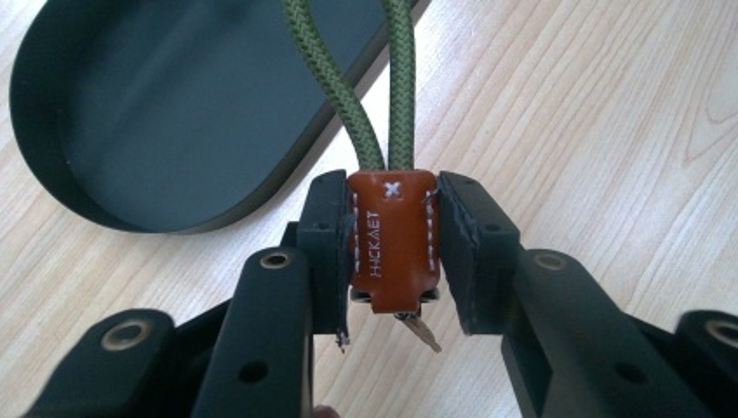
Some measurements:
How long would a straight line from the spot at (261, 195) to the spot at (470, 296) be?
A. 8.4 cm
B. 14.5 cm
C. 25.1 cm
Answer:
B. 14.5 cm
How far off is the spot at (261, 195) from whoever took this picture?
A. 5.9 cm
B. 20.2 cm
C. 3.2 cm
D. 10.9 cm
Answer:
B. 20.2 cm
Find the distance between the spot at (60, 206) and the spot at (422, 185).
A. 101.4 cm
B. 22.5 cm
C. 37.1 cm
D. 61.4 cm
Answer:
B. 22.5 cm
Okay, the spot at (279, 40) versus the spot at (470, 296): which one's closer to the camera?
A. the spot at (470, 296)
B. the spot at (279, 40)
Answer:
A. the spot at (470, 296)
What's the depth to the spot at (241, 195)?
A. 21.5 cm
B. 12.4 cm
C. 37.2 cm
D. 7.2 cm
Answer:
A. 21.5 cm
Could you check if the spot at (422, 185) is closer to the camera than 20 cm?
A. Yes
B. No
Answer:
A. Yes
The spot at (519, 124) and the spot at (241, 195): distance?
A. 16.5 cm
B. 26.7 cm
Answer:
A. 16.5 cm
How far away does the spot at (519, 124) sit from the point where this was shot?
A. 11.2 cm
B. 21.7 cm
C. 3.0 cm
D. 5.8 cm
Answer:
B. 21.7 cm
